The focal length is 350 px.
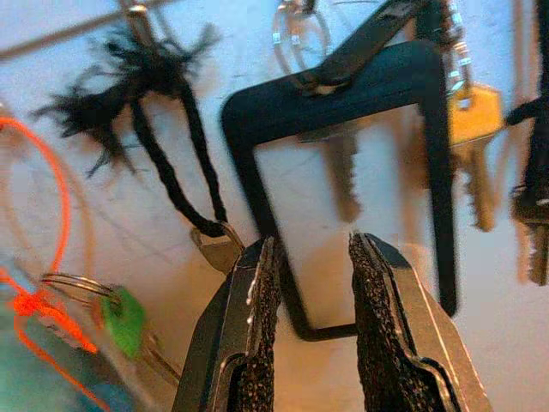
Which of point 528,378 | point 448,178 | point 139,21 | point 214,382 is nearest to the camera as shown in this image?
point 214,382

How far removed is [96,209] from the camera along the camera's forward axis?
0.124 m

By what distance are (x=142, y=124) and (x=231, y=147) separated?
0.089 ft

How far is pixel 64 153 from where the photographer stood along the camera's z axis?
0.111 meters

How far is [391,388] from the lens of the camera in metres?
0.068

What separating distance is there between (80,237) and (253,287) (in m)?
0.085

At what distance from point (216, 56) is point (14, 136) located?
6.9 cm

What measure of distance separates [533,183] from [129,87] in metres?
0.129

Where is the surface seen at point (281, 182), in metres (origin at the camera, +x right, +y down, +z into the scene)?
(0.002, -0.007, 0.117)

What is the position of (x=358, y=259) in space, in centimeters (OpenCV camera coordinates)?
(2.2, 1.5, 9.4)

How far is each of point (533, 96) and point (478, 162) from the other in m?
0.024

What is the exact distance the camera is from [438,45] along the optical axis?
0.098 metres

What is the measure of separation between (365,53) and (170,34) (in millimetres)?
52

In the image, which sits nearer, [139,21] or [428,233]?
[139,21]

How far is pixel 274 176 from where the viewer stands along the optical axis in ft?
0.379

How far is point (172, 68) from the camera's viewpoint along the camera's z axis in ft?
0.323

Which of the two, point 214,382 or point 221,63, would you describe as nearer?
point 214,382

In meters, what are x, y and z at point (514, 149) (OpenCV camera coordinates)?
(0.076, -0.017, 0.112)

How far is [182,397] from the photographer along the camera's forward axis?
0.062 meters

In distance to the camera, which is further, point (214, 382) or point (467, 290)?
point (467, 290)

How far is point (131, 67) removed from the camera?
97mm

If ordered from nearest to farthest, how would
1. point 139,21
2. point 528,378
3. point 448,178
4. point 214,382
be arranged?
point 214,382 < point 139,21 < point 448,178 < point 528,378

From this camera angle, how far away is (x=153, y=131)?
107mm
